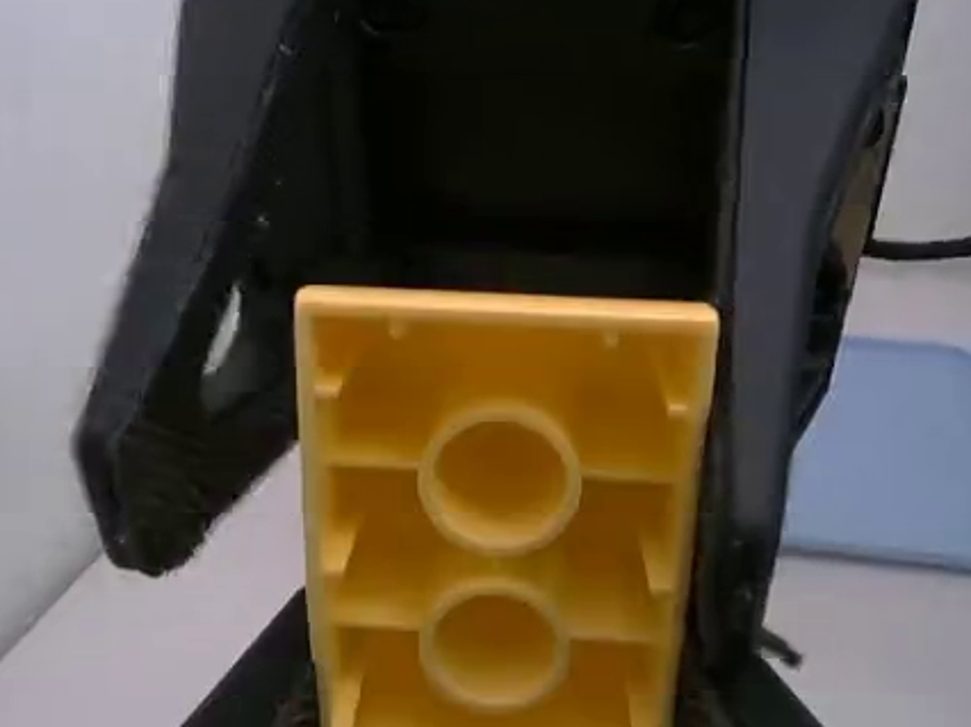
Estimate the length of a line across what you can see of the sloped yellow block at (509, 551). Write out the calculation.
True size ≈ 3.1 cm
Edges: (308, 542), (689, 560)
Size in the image = √((689 − 308)² + (560 − 542)²) = 381 px
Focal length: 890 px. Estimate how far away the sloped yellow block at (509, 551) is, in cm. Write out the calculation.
Depth = focal length × true size ÷ size in the image = 890 × 3.1 ÷ 381 = 7.2 cm
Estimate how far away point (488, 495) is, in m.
0.073
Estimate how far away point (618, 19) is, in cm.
11.8
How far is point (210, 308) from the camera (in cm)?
8.6
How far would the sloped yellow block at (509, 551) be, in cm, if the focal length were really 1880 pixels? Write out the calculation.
Depth = focal length × true size ÷ size in the image = 1880 × 3.1 ÷ 381 = 15.3 cm
